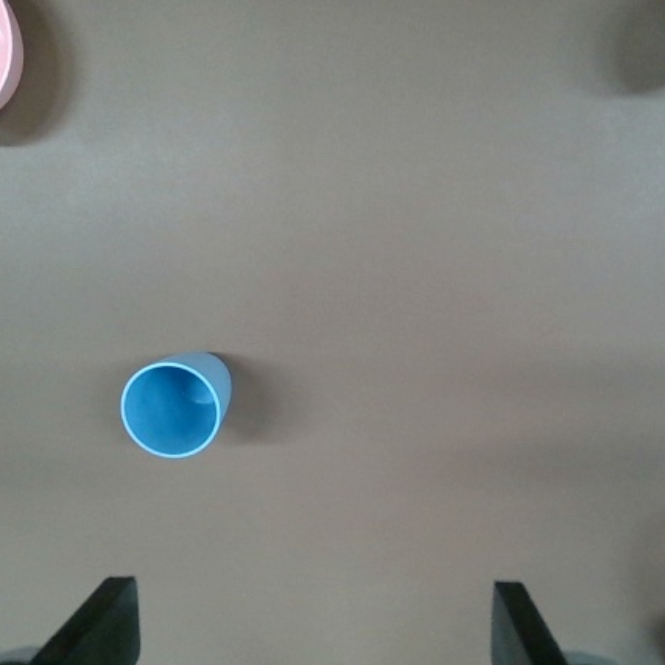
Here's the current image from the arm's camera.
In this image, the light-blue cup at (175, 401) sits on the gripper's left.
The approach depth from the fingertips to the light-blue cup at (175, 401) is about 39.3 centimetres.
